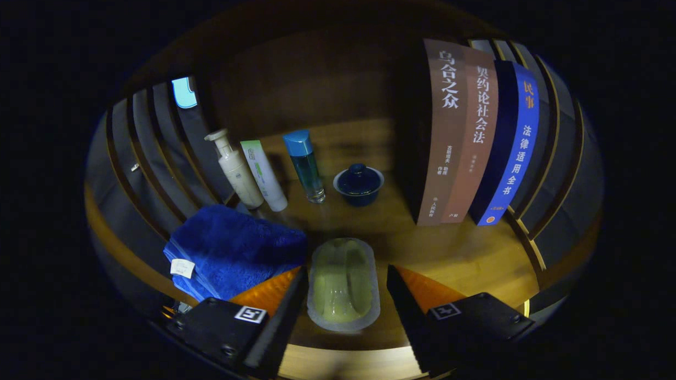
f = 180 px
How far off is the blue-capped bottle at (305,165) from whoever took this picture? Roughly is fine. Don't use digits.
twenty-six centimetres
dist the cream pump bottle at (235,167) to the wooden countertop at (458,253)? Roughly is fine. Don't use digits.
thirty-seven centimetres
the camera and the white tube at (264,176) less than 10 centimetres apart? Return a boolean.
false
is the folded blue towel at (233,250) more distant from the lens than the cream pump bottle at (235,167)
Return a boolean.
false
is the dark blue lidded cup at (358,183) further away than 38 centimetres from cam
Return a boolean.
false
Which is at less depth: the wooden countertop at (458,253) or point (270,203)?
the wooden countertop at (458,253)
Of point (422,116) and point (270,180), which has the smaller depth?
point (422,116)
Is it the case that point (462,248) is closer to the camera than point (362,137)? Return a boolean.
true
